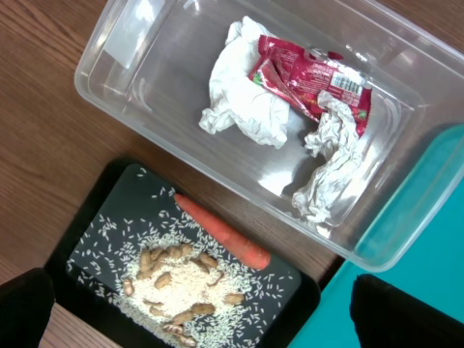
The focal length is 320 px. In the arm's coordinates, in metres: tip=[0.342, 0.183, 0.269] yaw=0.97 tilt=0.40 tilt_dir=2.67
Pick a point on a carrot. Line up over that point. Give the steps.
Carrot: pixel (221, 237)
Spot straight below the gripper: (214, 191)
Error right in the picture ≈ 0.010 m
Error up in the picture ≈ -0.048 m
Picture right, in the arm's axes = (cos(yaw), sin(yaw)) = (cos(0.97), sin(0.97)) = (0.565, 0.825)
Picture up, in the arm's axes = (-sin(yaw), cos(yaw)) = (-0.825, 0.565)
Move = error right × picture right + error up × picture up = 0.010 × (0.565, 0.825) + (-0.048) × (-0.825, 0.565) = (0.045, -0.019) m
Goal = tip + move = (0.342, 0.183) + (0.045, -0.019) = (0.387, 0.164) m
Distance to move = √(0.045² + (-0.019)²) = 0.049 m
Lined up already (within 0.02 m)? 0.049 ≥ 0.02, so no
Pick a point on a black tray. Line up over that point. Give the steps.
Black tray: pixel (101, 209)
Spot straight below the gripper: (214, 191)
Error right in the picture ≈ -0.134 m
Error up in the picture ≈ -0.024 m
Picture right, in the arm's axes = (cos(yaw), sin(yaw)) = (cos(0.97), sin(0.97)) = (0.565, 0.825)
Picture up, in the arm's axes = (-sin(yaw), cos(yaw)) = (-0.825, 0.565)
Move = error right × picture right + error up × picture up = -0.134 × (0.565, 0.825) + (-0.024) × (-0.825, 0.565) = (-0.056, -0.124) m
Goal = tip + move = (0.342, 0.183) + (-0.056, -0.124) = (0.286, 0.059) m
Distance to move = √((-0.056)² + (-0.124)²) = 0.136 m
Lined up already (within 0.02 m)? 0.136 ≥ 0.02, so no
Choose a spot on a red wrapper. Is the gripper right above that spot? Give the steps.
Red wrapper: pixel (308, 78)
Spot straight below the gripper: (214, 191)
Error right in the picture ≈ 0.093 m
Error up in the picture ≈ 0.119 m
Picture right, in the arm's axes = (cos(yaw), sin(yaw)) = (cos(0.97), sin(0.97)) = (0.565, 0.825)
Picture up, in the arm's axes = (-sin(yaw), cos(yaw)) = (-0.825, 0.565)
Move = error right × picture right + error up × picture up = 0.093 × (0.565, 0.825) + 0.119 × (-0.825, 0.565) = (-0.046, 0.144) m
Goal = tip + move = (0.342, 0.183) + (-0.046, 0.144) = (0.296, 0.327) m
Distance to move = √((-0.046)² + 0.144²) = 0.151 m
Lined up (within 0.02 m)? 0.151 ≥ 0.02, so no
